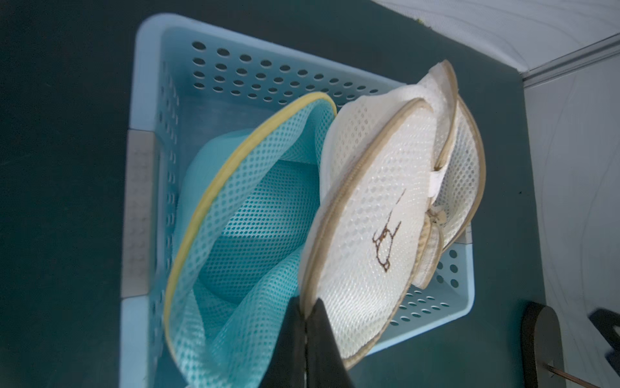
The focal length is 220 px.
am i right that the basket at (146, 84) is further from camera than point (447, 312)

no

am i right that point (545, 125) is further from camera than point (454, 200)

yes

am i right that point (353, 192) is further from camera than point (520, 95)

no

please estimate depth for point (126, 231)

Around 105 mm.

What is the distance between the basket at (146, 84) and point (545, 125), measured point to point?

approx 781 mm

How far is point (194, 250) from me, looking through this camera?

Approximately 96 mm.

